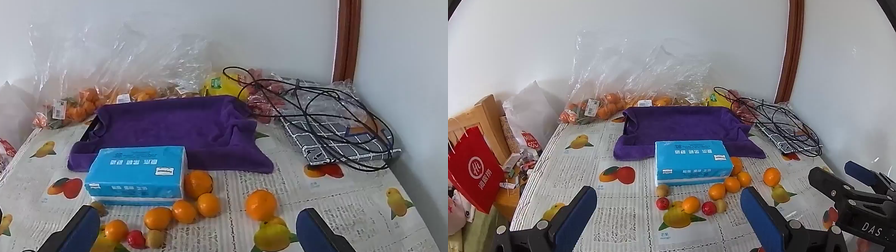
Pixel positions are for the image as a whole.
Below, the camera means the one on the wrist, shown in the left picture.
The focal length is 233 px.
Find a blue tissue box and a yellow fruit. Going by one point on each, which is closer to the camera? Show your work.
Blue tissue box: at (137, 175), depth ≈ 33.0 cm
Yellow fruit: at (224, 85), depth ≈ 58.3 cm
Depths: 33.0 < 58.3
Closer to the camera: blue tissue box
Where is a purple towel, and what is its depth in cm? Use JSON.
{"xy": [171, 131], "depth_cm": 51.2}
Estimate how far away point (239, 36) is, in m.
0.599
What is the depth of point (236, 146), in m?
0.399
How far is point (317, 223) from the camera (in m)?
0.089
